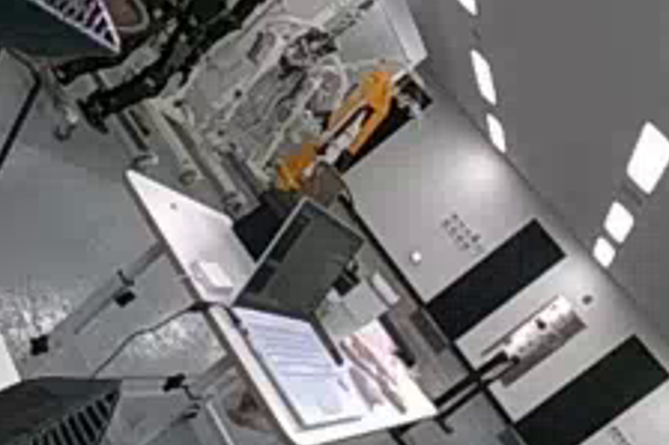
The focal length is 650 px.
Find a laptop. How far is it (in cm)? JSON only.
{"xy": [312, 249], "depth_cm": 125.1}
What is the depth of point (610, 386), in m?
8.376
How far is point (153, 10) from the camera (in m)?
3.237
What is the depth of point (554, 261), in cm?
858.3
